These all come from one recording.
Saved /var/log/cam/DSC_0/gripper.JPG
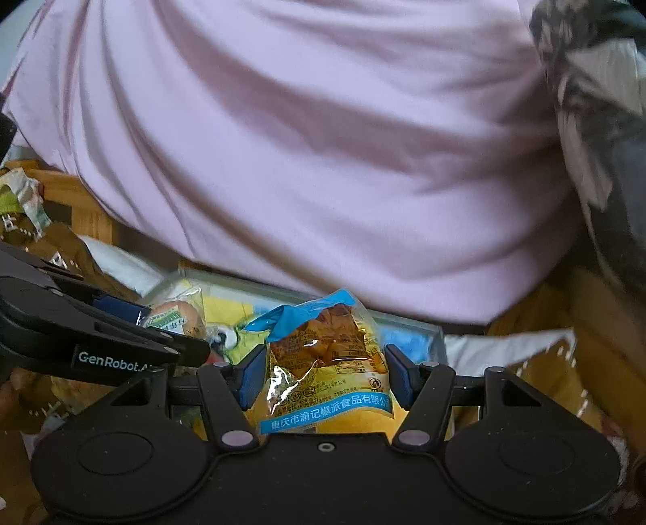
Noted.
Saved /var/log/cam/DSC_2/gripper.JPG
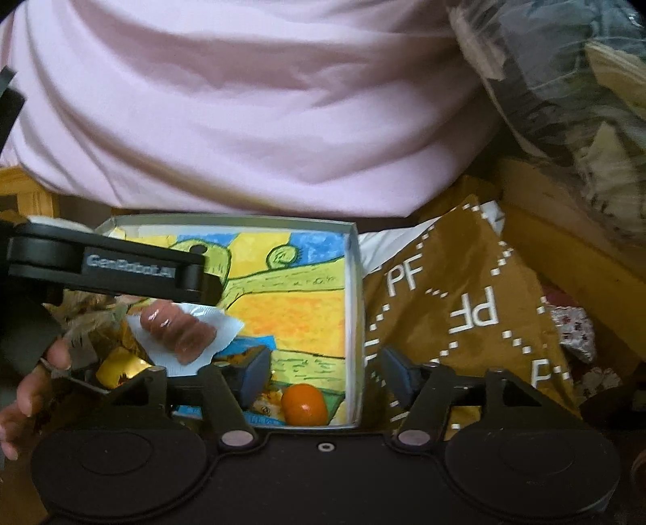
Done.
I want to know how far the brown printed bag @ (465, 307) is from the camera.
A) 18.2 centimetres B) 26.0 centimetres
A) 18.2 centimetres
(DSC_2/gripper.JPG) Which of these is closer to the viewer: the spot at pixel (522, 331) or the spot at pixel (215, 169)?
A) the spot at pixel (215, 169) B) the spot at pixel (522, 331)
B) the spot at pixel (522, 331)
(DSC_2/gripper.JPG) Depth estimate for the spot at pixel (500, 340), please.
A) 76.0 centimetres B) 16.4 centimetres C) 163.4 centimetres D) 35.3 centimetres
B) 16.4 centimetres
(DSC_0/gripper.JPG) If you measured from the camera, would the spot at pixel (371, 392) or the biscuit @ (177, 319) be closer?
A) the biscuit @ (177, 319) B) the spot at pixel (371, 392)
B) the spot at pixel (371, 392)
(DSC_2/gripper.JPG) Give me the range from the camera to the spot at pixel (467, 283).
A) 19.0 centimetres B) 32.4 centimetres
A) 19.0 centimetres
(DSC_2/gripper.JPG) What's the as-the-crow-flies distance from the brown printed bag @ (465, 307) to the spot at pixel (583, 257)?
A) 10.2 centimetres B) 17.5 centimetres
B) 17.5 centimetres
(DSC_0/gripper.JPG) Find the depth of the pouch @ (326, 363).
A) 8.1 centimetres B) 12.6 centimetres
B) 12.6 centimetres
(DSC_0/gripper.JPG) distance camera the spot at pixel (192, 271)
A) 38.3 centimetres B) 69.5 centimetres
A) 38.3 centimetres
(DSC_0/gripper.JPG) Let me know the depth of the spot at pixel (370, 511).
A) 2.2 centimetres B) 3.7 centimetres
B) 3.7 centimetres
